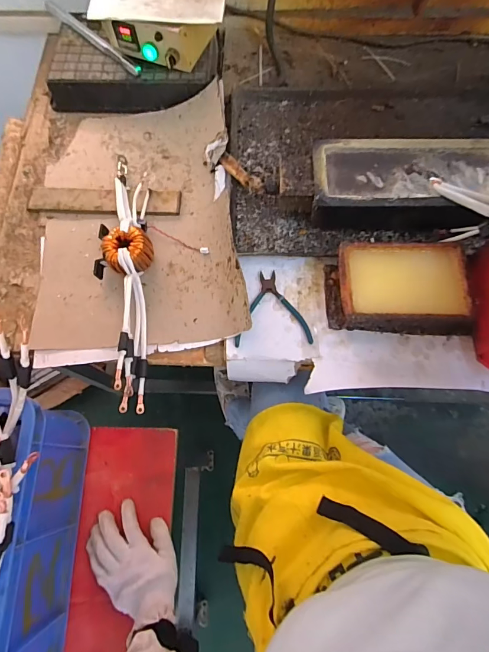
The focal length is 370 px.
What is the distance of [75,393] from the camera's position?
4.493ft

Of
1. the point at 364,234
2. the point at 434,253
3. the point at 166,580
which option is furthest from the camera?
the point at 364,234

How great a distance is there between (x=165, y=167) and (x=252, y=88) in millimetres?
261

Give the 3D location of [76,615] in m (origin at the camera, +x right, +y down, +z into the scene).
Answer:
(-0.257, 0.442, 0.570)

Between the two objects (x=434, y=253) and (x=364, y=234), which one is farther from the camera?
(x=364, y=234)

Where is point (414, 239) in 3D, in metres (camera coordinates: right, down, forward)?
(0.311, -0.158, 0.682)

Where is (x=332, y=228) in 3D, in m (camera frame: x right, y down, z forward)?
(0.163, -0.182, 0.693)

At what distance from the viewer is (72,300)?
0.69 metres

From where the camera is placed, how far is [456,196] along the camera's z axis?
1.943 feet

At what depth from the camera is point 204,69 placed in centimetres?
79.4

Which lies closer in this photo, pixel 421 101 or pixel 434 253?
pixel 434 253

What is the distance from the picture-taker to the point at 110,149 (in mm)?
801

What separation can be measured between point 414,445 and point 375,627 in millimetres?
1292

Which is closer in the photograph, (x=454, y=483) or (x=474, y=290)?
(x=474, y=290)

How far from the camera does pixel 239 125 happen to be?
784 millimetres

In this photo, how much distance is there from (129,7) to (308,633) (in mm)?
971

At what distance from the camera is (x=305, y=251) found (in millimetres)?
673

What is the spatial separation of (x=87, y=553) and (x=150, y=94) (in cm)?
89.4

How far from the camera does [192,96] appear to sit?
79.9 centimetres

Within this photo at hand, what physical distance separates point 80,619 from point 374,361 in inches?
23.88

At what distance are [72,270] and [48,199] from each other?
0.547 feet

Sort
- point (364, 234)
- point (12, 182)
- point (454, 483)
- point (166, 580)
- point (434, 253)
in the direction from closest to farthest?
point (166, 580), point (434, 253), point (364, 234), point (12, 182), point (454, 483)

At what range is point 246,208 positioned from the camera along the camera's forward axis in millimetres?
714
